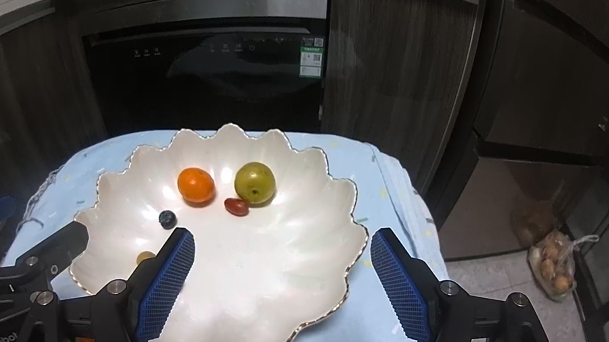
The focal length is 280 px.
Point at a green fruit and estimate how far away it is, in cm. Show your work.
Pixel: (255, 184)
Edges: (245, 164), (264, 202)
Size in pixels = sqrt((264 - 245)^2 + (202 - 164)^2) = 42 px
True size: about 4.9 cm
Depth = focal length * true size / size in pixels = 280 * 4.9 / 42 = 32.7 cm
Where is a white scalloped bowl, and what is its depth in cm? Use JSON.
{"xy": [269, 272], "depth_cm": 25.4}
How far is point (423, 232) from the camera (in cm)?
29.0
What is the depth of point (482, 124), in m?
0.479
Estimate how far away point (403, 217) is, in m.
0.305
